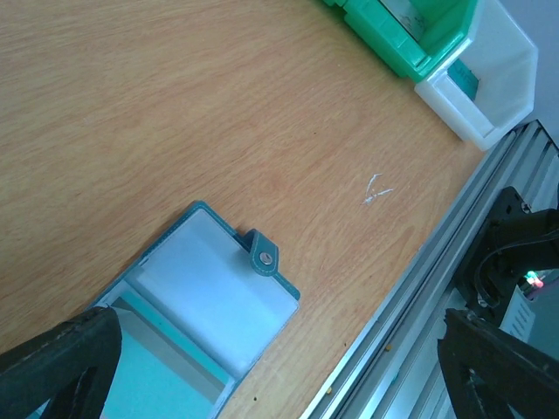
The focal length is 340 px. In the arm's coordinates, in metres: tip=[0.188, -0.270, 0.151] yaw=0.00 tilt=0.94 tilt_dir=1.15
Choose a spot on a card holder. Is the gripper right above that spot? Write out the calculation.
Card holder: pixel (214, 292)
Spot straight below the gripper: (172, 334)
Gap right in the image ≈ 0.022 m
Gap up in the image ≈ 0.026 m
Image right, in the arm's axes = (cos(yaw), sin(yaw)) = (cos(0.00), sin(0.00)) = (1.000, 0.000)
Image up, in the arm's axes = (-sin(yaw), cos(yaw)) = (0.000, 1.000)
Move = gap right · image right + gap up · image up = 0.022 · (1.000, 0.000) + 0.026 · (0.000, 1.000) = (0.022, 0.026) m
Target = tip + move = (0.188, -0.270) + (0.022, 0.026) = (0.210, -0.244) m
Length of the move = √(0.022² + 0.026²) = 0.034 m
Lined up (within 0.02 m)? 0.034 ≥ 0.02, so no
